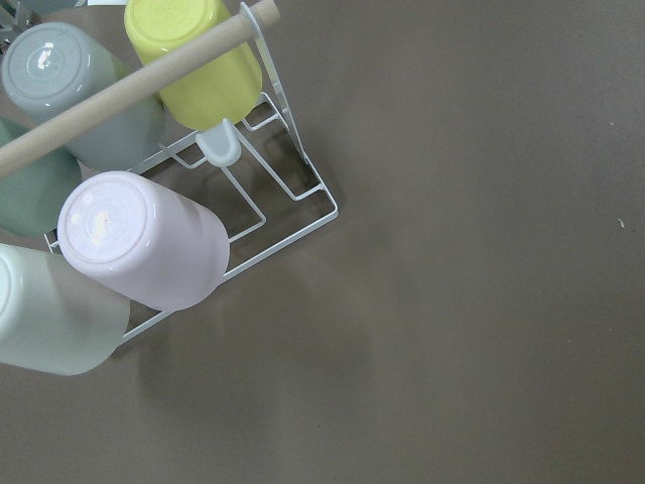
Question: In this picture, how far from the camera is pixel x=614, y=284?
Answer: Around 36.1 cm.

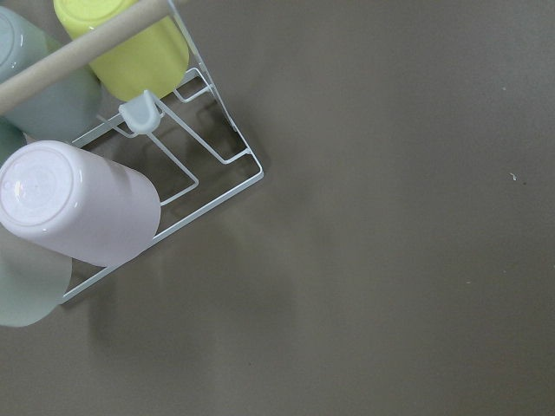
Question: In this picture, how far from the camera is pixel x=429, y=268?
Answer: Around 35.0 cm.

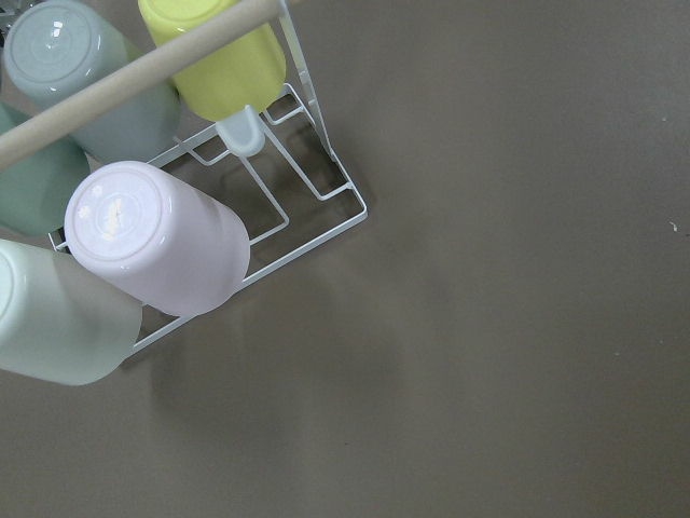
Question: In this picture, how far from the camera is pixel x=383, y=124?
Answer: Around 40.7 cm.

